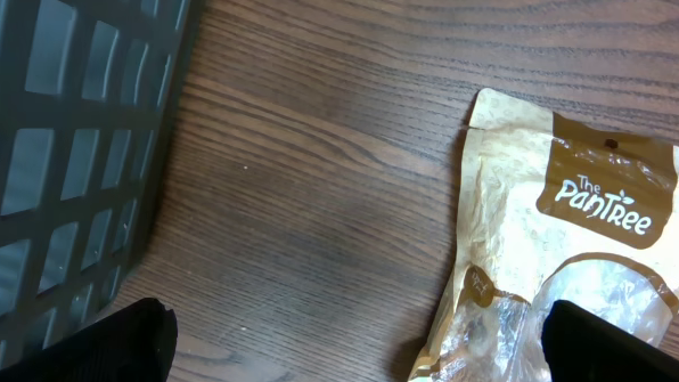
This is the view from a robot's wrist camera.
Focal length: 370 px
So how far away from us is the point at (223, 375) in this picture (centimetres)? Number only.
24.9

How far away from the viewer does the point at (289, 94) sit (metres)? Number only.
0.222

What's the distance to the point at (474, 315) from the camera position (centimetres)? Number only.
19.9

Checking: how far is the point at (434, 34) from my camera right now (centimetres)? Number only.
21.2

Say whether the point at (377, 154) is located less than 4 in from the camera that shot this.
no

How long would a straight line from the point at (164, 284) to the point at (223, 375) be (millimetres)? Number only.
73

